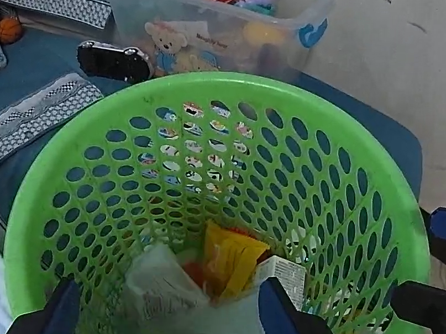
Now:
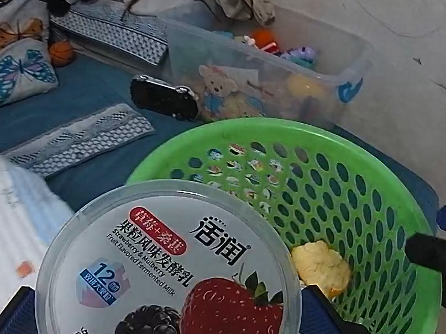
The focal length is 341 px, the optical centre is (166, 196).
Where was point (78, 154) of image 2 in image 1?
[27, 134]
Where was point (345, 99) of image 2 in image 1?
[308, 43]
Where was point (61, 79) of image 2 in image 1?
[10, 57]
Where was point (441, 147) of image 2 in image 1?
[419, 90]
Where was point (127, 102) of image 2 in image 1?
[76, 71]
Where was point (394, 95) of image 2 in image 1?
[364, 37]
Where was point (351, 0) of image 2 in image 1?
out of view
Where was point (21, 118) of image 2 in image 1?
out of view
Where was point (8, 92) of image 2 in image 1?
out of view
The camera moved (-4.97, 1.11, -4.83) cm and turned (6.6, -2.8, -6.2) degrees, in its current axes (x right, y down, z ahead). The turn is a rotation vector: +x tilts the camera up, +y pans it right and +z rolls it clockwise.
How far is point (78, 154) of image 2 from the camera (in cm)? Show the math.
In image 1: (27, 134)
Lens distortion: too large to triangulate
Depth ≈ 73.9 cm
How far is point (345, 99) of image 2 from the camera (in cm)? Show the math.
In image 1: (308, 43)
Lens distortion: too large to triangulate
Depth ≈ 57.9 cm
